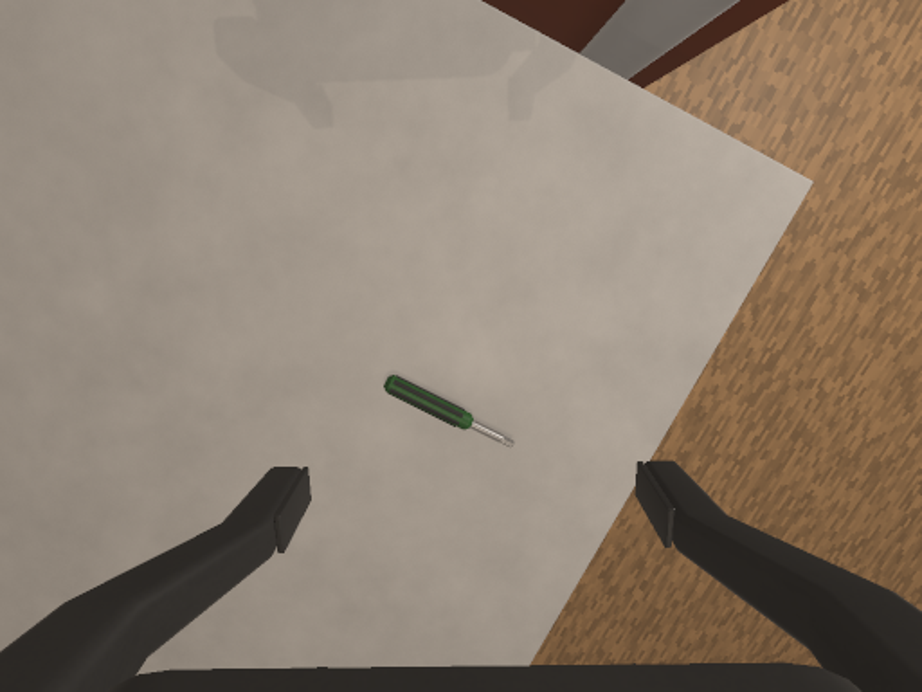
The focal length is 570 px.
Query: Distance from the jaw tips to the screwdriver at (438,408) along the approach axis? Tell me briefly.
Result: Still 28.9 centimetres.
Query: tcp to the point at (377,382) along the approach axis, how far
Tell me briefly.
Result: Roughly 30.3 centimetres ahead of the tips.
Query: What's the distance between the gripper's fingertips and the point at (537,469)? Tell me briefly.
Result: I estimate 34.6 centimetres.
